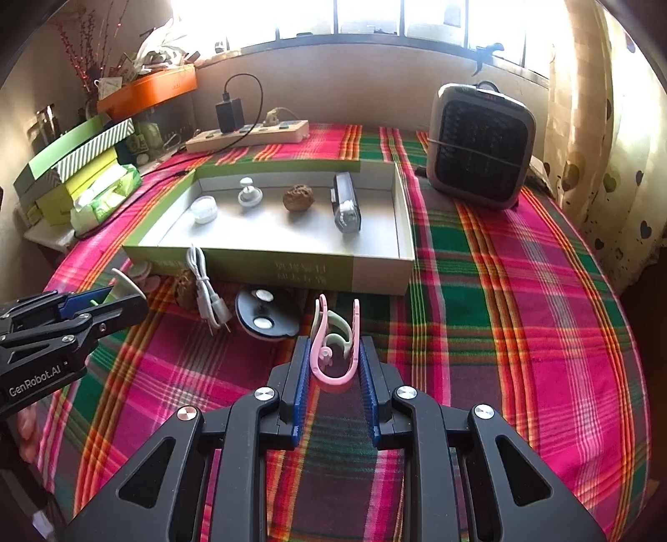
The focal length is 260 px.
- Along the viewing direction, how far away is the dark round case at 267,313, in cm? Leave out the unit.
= 14.5
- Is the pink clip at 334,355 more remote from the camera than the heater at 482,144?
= no
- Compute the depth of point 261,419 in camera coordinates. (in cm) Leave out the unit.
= 6.9
